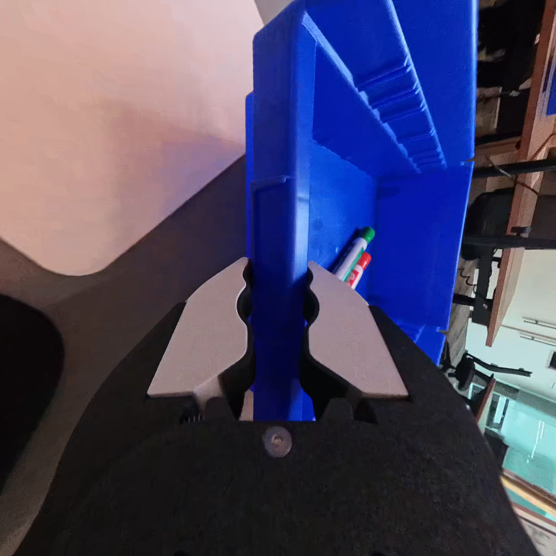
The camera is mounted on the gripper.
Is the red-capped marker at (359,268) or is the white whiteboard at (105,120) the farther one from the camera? the red-capped marker
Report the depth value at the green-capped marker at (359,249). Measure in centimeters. around 24.9 cm
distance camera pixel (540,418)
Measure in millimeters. around 4112 mm
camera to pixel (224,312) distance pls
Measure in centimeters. around 9.0 cm
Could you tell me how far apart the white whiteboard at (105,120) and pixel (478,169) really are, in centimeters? around 156.2 cm
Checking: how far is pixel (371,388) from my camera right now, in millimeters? around 64 mm
